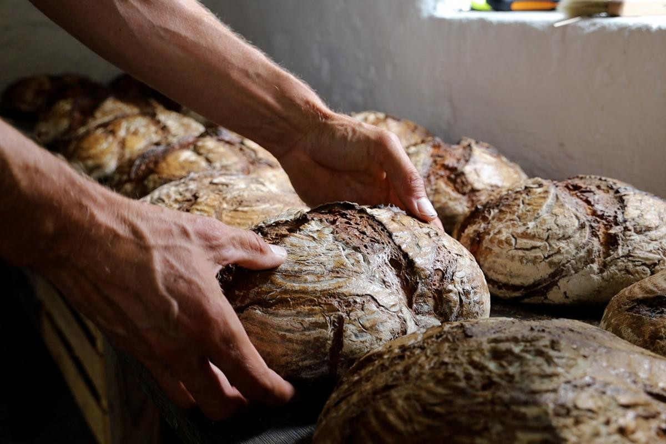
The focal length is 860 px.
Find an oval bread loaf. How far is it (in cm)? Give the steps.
Position in the image: (349, 287)
Opposite edges: (237, 311), (473, 261)
Size in the image = √((473 − 237)² + (311 − 261)²) = 241 px
Actual size ≈ 20.5 cm
Depth = focal length × actual size ÷ size in the image = 860 × 20.5 ÷ 241 = 73.2 cm
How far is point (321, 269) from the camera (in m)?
0.730
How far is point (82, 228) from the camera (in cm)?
63.3
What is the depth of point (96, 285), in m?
0.641
